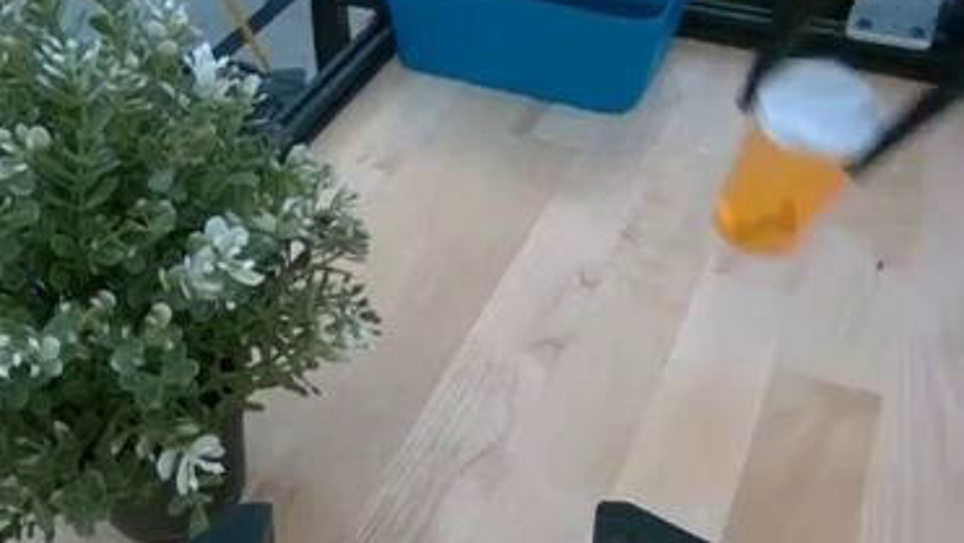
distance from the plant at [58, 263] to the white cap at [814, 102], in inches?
10.8 in
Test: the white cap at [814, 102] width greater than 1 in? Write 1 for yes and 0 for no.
1
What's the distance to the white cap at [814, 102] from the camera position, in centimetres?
31.0 cm
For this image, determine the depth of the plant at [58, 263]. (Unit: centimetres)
22.4 cm
